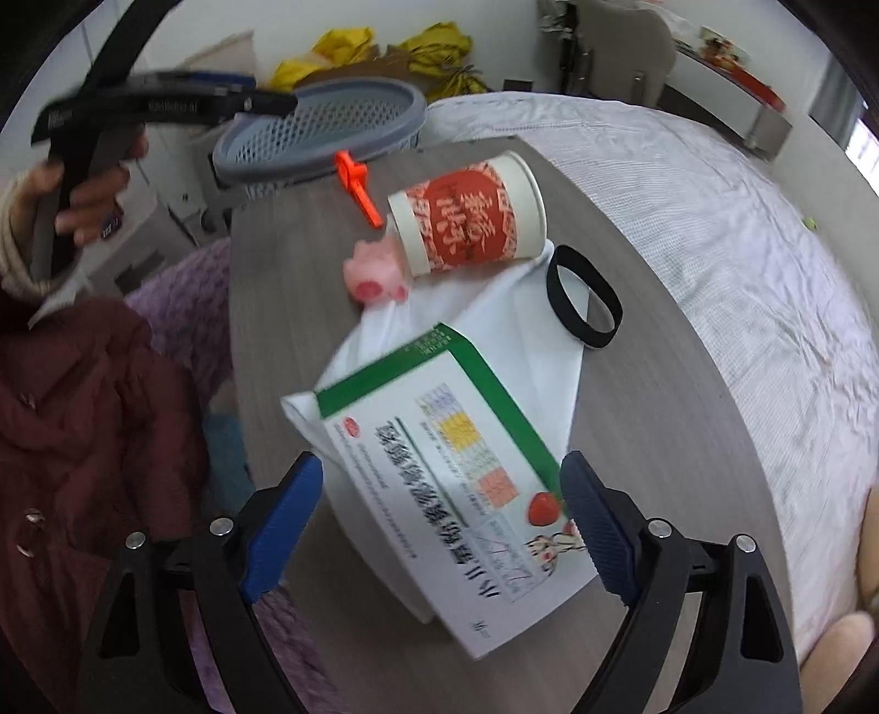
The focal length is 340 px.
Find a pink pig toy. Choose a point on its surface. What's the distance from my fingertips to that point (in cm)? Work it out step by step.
Where the fingertips would meet: at (444, 467), depth ≈ 12.9 cm
Pink pig toy: at (376, 268), depth ≈ 17.7 cm
Forward = object depth - fingertip depth = 17.7 - 12.9 = 4.8 cm
Right of the fingertips ≈ -3.7 cm
Down from the fingertips ≈ -9.5 cm
Distance = √(forward² + right² + down²) = √(4.8² + (-3.7)² + (-9.5)²) = 11.3 cm
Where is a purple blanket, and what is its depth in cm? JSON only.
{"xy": [181, 307], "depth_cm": 33.2}
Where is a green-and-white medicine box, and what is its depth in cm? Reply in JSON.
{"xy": [439, 467], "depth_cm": 13.7}
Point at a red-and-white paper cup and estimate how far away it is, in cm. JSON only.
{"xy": [467, 213], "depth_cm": 17.0}
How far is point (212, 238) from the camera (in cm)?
107.2
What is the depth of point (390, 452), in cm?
13.9
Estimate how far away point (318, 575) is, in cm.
14.2
